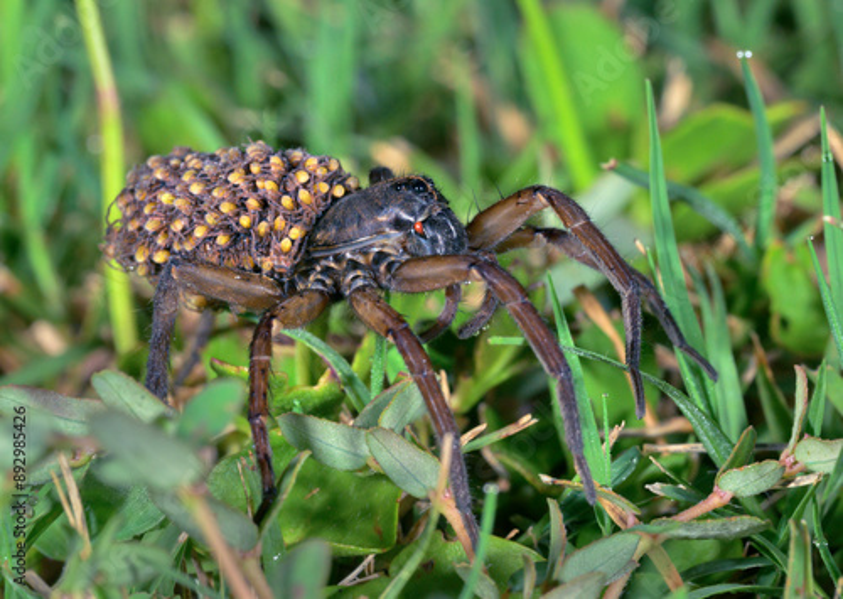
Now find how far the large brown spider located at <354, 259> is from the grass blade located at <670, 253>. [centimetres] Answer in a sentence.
Between the grass blade located at <670, 253> and the large brown spider located at <354, 259>, the distance is 2.4 centimetres.
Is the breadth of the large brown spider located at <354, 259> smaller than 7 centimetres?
Yes
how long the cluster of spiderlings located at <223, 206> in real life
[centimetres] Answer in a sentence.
End to end, the cluster of spiderlings located at <223, 206> spans about 2.0 centimetres.
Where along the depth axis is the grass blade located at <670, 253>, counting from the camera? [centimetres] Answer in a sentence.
In camera coordinates, the grass blade located at <670, 253> has a depth of 8.7 centimetres.
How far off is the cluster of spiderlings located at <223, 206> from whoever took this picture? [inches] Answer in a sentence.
Relative to the camera, the cluster of spiderlings located at <223, 206> sits at a depth of 3.6 inches.
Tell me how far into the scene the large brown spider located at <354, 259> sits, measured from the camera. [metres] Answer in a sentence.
The camera sees the large brown spider located at <354, 259> at a depth of 0.092 metres.
